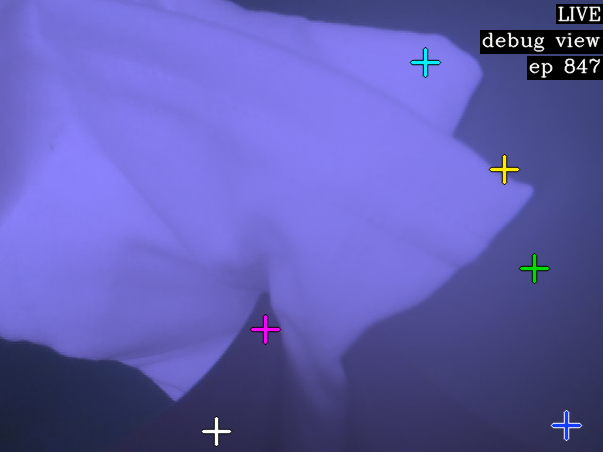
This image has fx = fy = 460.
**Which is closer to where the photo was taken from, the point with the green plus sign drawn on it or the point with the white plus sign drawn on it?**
The point with the white plus sign drawn on it

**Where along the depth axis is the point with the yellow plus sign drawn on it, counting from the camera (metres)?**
Approx. 0.097 m

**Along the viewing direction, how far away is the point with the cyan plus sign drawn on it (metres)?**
Approx. 0.101 m

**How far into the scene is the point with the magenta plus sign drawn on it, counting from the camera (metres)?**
Approx. 0.098 m

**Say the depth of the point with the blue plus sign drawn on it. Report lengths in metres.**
Approx. 0.098 m

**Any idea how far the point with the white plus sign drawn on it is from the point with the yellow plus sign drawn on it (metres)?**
Approx. 0.074 m

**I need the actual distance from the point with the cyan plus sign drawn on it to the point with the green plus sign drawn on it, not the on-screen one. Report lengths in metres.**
Approx. 0.049 m

